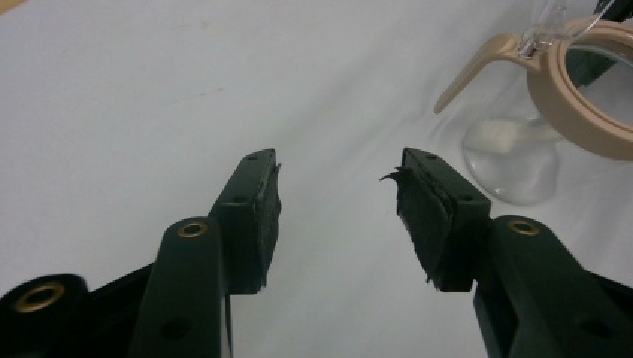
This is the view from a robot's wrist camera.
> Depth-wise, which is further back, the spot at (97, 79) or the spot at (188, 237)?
spot at (97, 79)
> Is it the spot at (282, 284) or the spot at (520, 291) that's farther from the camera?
spot at (282, 284)
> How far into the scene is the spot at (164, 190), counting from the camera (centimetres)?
21.4
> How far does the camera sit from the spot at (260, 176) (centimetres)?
9.1
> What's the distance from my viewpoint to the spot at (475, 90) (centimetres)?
27.3
